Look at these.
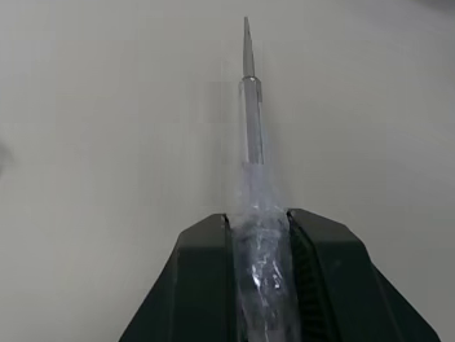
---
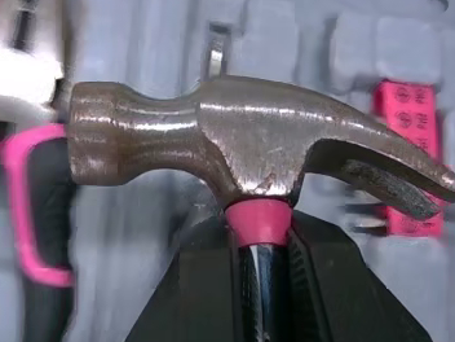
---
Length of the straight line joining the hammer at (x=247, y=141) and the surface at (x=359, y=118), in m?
0.022
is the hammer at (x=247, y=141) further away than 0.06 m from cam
yes
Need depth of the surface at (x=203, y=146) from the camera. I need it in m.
0.093
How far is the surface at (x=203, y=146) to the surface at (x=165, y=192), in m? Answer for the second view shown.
0.049
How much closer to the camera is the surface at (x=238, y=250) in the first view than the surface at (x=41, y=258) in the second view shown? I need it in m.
0.041
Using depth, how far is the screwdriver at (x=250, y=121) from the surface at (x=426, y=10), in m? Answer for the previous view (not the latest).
0.065
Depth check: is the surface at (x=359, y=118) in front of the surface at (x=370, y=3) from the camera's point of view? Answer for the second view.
yes
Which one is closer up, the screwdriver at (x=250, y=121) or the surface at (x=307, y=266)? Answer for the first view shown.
surface at (x=307, y=266)
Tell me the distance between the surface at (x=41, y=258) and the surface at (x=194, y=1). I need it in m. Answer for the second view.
0.086
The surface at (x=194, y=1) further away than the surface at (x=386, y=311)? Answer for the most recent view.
yes
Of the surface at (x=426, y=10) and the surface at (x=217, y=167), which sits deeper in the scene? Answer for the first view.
surface at (x=426, y=10)
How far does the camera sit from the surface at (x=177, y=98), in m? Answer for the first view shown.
0.132
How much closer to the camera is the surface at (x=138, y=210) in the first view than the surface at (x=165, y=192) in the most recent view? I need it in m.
0.021
